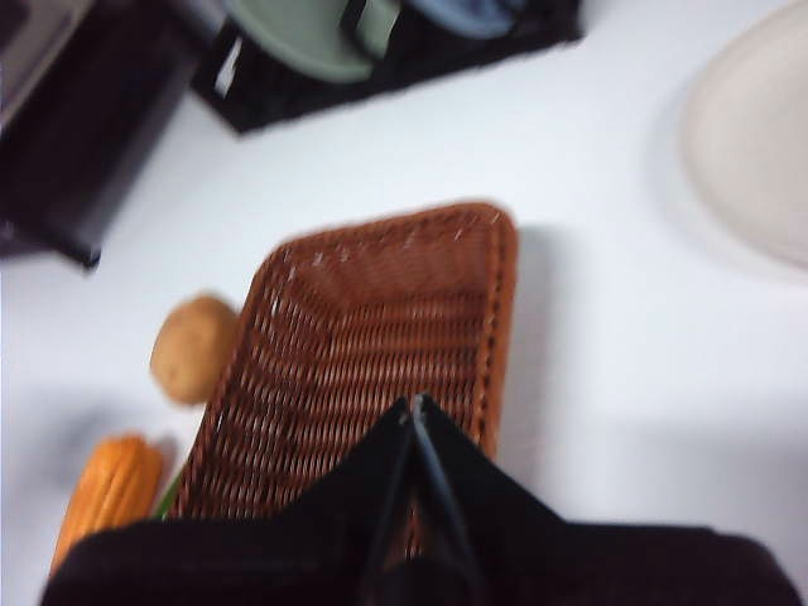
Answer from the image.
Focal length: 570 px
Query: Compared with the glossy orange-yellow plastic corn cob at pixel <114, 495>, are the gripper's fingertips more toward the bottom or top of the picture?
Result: top
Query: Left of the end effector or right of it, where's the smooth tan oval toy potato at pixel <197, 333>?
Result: left
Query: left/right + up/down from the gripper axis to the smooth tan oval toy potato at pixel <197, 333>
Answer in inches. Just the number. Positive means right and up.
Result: -6.3, -4.1
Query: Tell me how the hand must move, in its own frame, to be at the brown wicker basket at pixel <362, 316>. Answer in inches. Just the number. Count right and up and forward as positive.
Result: -1.4, -3.4, 10.3
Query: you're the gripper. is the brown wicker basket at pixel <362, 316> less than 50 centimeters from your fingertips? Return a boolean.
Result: true
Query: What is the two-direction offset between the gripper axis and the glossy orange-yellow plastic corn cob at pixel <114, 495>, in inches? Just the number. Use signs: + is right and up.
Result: -8.0, -7.5
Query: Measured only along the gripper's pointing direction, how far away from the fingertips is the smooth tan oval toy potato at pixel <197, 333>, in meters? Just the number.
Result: 0.270
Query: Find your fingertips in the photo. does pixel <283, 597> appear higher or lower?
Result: lower
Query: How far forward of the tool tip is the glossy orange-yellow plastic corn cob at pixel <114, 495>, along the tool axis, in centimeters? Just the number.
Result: 19.9
